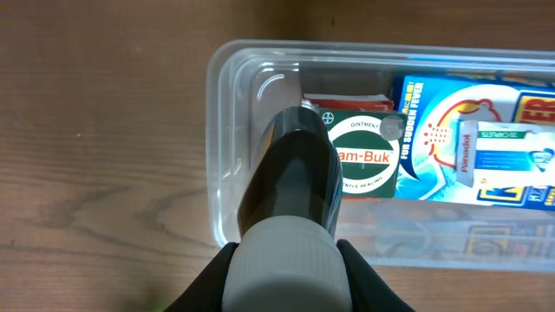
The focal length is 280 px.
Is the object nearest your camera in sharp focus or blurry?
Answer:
Somewhat blurry
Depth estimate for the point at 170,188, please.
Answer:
Roughly 27.4 cm
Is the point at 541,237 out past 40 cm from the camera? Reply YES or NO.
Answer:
NO
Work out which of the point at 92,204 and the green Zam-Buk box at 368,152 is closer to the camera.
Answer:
The green Zam-Buk box at 368,152
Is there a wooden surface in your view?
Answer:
Yes, there is.
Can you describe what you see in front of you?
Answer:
A clear plastic container sits on a brown wooden surface and holds several small packages, including a green Zam-Buk box, a blue packet and a white-and-teal Panadol item. In front of it, a dark, shiny object with a grey rounded end is close to the camera, with black gripper parts on either side at the bottom edge.
